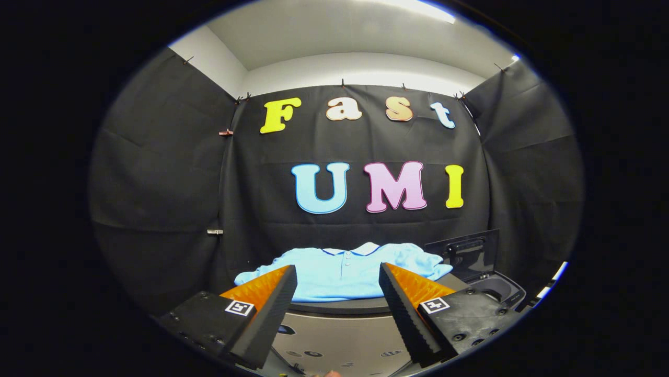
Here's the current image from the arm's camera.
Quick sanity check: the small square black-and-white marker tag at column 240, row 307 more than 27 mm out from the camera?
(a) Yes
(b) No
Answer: a
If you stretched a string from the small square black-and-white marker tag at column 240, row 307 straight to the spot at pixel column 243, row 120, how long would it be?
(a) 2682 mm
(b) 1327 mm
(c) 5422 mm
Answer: b
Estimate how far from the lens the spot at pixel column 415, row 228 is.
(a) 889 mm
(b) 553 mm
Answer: a
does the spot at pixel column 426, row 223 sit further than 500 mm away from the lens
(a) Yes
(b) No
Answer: a
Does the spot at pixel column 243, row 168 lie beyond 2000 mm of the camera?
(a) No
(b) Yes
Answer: a
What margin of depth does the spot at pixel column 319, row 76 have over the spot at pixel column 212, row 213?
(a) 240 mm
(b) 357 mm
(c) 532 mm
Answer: a
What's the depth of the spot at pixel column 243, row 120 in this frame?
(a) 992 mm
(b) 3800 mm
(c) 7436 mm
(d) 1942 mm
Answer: a
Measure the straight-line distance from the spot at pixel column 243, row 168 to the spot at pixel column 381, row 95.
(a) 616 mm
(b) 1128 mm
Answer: b
